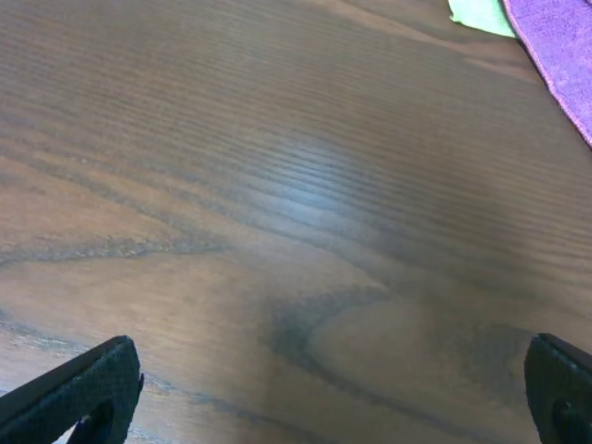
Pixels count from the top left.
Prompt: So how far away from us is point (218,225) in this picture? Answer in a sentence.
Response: Point (218,225) sits 192 mm from the camera.

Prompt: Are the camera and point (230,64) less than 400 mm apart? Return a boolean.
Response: True

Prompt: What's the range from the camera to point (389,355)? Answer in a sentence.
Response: In this image, the depth of point (389,355) is roughly 175 mm.

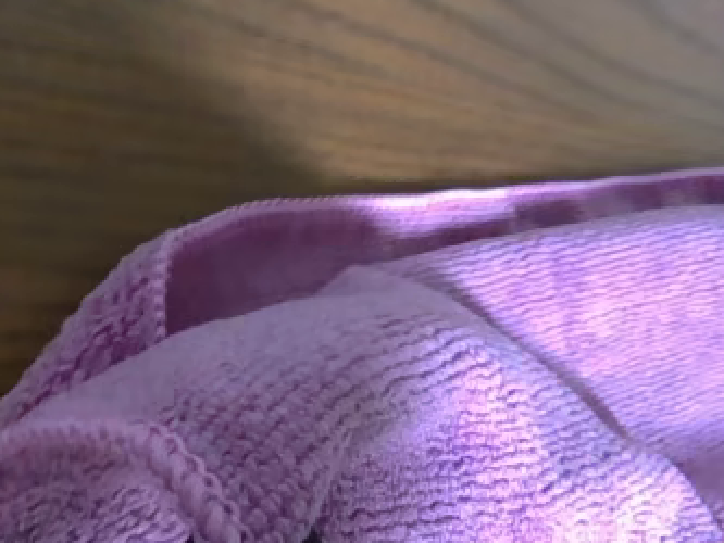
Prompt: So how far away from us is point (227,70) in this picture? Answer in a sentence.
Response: Point (227,70) sits 160 mm from the camera.

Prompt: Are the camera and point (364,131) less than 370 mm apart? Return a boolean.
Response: True

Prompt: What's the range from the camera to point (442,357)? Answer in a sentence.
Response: In this image, the depth of point (442,357) is roughly 127 mm.

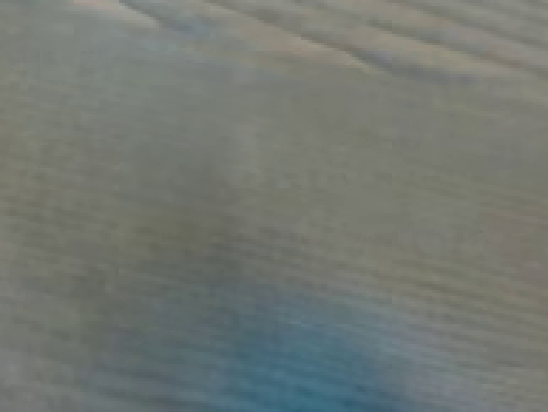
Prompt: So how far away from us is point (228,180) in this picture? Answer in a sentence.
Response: Point (228,180) sits 268 mm from the camera.

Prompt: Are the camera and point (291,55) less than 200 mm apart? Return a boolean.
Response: False

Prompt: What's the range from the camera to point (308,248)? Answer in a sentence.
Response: In this image, the depth of point (308,248) is roughly 260 mm.

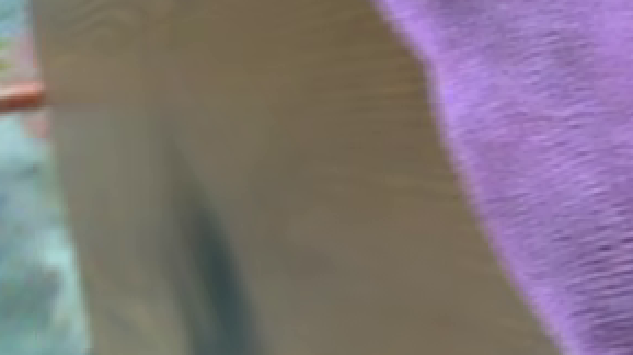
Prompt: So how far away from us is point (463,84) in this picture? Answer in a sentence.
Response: Point (463,84) sits 165 mm from the camera.

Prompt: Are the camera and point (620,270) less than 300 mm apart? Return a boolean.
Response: True

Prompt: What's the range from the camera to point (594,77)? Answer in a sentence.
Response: In this image, the depth of point (594,77) is roughly 128 mm.

